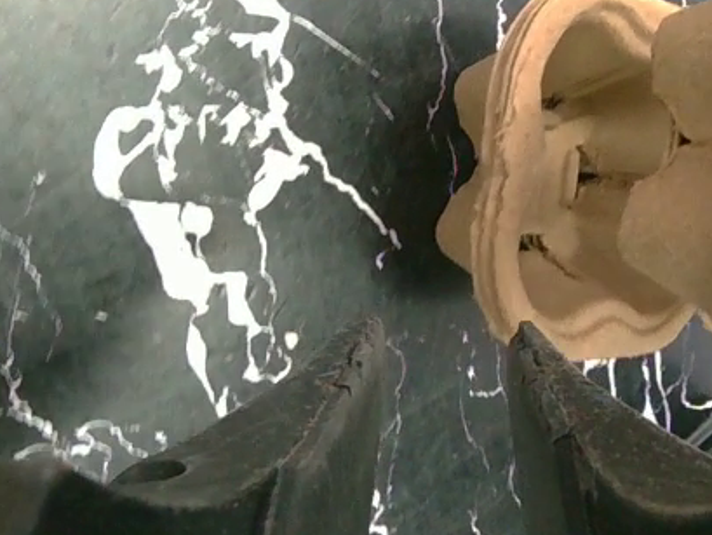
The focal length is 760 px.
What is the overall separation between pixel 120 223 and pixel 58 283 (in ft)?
0.06

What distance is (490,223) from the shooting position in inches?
7.27

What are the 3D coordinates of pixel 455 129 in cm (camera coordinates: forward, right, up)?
(23.3, 3.2, 4.3)

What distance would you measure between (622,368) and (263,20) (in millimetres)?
210

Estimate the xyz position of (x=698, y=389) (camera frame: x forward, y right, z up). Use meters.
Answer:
(0.351, 0.168, -0.060)

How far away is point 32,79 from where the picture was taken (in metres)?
0.16

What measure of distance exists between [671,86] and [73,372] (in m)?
0.15

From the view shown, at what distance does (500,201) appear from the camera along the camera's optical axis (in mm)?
182

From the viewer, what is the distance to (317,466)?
0.08m

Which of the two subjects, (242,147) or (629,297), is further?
(629,297)

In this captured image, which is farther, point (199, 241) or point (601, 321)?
point (601, 321)

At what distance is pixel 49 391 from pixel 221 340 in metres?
0.04

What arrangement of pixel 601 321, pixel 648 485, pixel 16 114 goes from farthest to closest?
pixel 601 321
pixel 16 114
pixel 648 485

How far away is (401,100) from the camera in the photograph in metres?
0.22

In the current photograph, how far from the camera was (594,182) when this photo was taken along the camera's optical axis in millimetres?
253

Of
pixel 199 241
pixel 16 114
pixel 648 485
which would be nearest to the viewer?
pixel 648 485

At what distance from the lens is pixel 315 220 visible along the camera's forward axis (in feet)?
0.69

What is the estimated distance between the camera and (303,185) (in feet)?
0.67

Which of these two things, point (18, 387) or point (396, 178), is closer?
point (18, 387)

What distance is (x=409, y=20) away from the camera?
216 mm

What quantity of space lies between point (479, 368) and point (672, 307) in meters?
0.07

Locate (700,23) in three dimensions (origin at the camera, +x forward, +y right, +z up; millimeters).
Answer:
(146, 71, 51)

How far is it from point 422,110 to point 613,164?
70 millimetres
